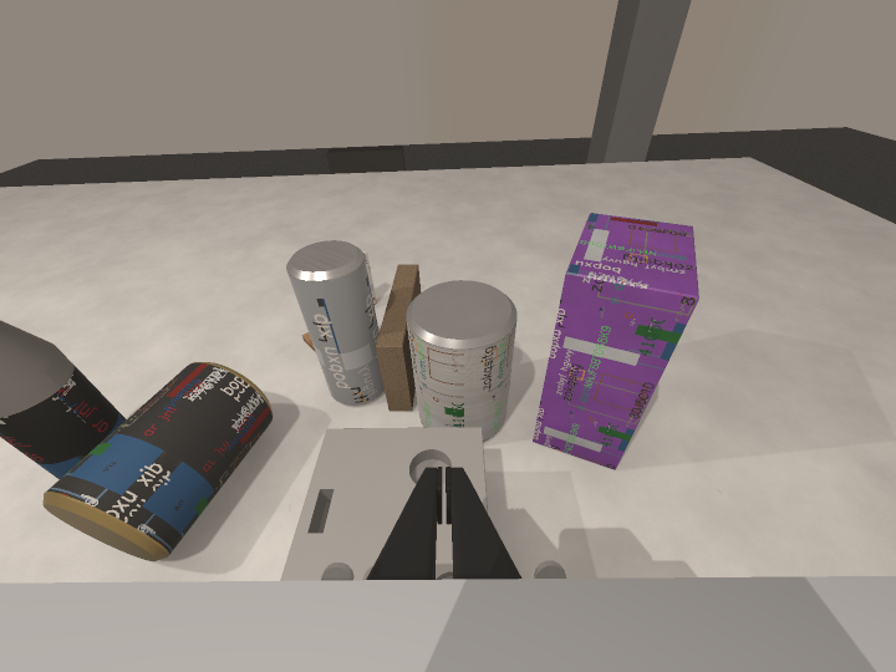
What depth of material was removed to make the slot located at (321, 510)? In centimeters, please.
1.4
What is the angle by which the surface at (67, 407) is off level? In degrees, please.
90
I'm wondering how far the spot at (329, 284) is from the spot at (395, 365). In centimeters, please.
7.8
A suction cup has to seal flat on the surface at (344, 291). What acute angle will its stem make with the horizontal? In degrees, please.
0
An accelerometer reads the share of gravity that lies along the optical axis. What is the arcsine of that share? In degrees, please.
41
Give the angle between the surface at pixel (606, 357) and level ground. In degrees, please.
90
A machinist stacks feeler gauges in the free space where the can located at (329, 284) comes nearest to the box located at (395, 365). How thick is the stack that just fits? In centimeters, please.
0.5
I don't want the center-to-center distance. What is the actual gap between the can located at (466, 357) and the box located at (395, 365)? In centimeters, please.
0.6
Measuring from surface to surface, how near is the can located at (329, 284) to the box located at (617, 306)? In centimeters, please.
13.4
